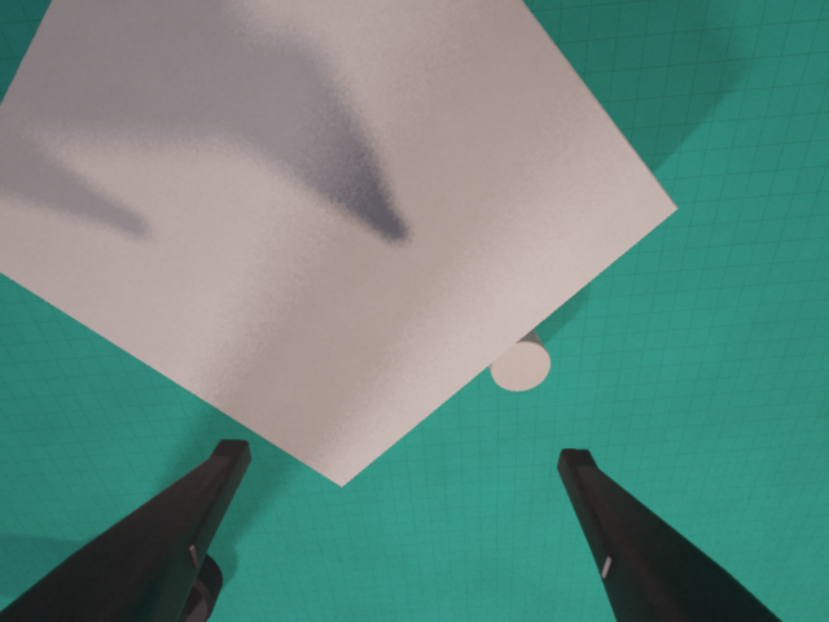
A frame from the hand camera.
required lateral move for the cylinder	Right
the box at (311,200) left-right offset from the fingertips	Left 3.7 centimetres
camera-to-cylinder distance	20.5 centimetres
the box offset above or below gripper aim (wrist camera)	Up 5.3 centimetres
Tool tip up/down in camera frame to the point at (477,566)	Down
